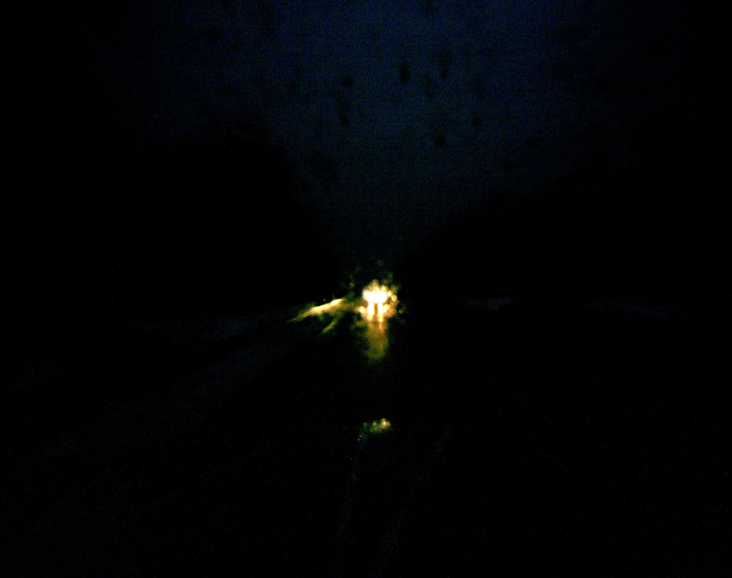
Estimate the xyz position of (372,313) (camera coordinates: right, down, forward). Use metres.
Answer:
(0.35, 1.59, 18.41)

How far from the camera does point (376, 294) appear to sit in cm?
3245

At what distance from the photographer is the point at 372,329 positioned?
11.1 meters

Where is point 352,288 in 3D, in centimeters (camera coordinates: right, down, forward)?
(-347, -69, 6019)

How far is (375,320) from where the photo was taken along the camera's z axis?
14.5 meters

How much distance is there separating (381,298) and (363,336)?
23.1 metres

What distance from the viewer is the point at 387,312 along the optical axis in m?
19.2

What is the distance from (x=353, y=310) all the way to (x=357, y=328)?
8.74m

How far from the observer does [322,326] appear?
36.7 feet

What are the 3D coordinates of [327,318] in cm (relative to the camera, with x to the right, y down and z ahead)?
(-210, 142, 1364)

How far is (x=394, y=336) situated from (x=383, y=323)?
376 cm

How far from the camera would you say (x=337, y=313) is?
55.7 ft

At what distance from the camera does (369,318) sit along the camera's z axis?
1570 centimetres

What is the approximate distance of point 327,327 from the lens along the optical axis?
38.0ft

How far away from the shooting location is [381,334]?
9627 mm
